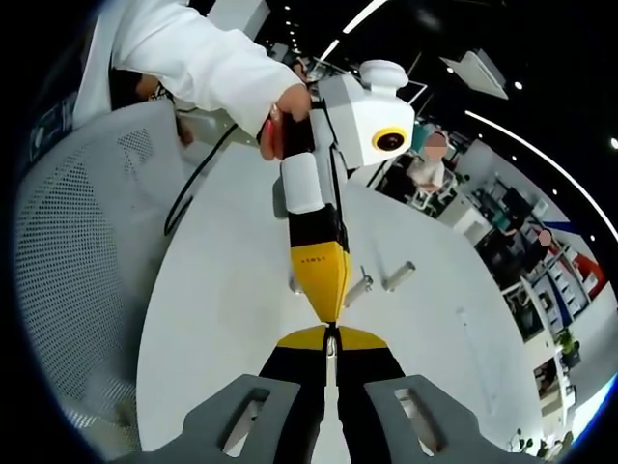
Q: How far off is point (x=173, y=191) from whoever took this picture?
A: approximately 239 mm
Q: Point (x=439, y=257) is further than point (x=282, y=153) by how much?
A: approximately 388 mm
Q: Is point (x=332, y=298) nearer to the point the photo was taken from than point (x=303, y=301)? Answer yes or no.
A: yes
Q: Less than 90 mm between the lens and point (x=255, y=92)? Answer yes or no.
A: no
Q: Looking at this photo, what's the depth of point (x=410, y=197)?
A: approximately 2150 mm
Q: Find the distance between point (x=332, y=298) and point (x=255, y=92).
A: approximately 166 mm
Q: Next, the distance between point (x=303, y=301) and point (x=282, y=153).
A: approximately 177 mm
